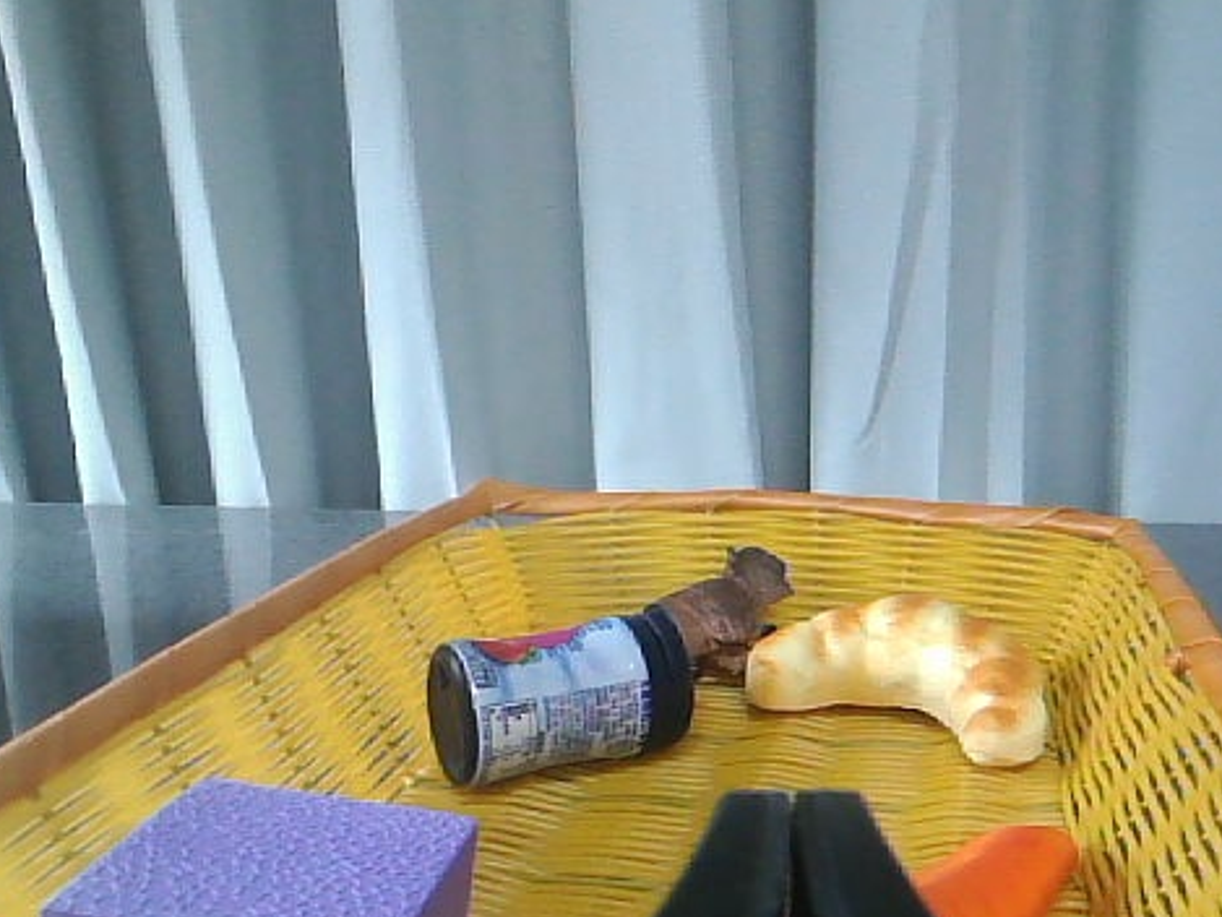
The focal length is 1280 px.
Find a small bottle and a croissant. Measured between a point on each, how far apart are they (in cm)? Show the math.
Small bottle: pixel (592, 691), depth: about 41.2 cm
Croissant: pixel (910, 652), depth: about 46.4 cm
Offset in the image plane: about 10.8 cm
Depth offset = 46.4 - 41.2 = 5.2 cm
Total distance = sqrt(offset in the image plane^2 + depth offset^2) = sqrt(10.8^2 + 5.2^2) = 12.0 cm
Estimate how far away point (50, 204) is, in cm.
75.0
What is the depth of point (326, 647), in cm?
40.5
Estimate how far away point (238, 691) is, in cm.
35.6
